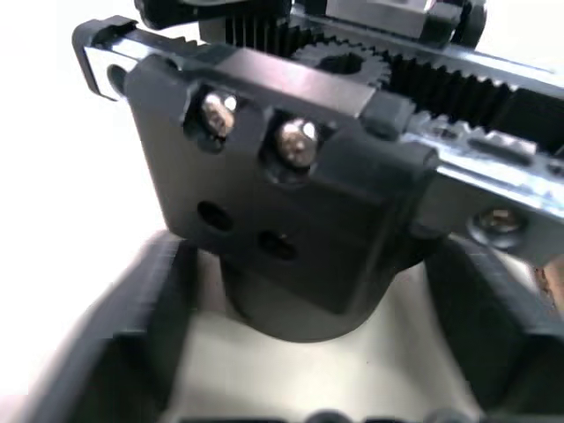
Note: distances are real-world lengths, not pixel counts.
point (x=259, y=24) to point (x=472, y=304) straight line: 0.069m
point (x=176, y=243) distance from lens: 0.078m
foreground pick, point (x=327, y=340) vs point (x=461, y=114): point (x=461, y=114)
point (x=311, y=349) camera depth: 0.085m
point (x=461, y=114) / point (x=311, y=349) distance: 0.061m
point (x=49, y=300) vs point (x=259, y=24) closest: point (x=259, y=24)
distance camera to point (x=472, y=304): 0.069m
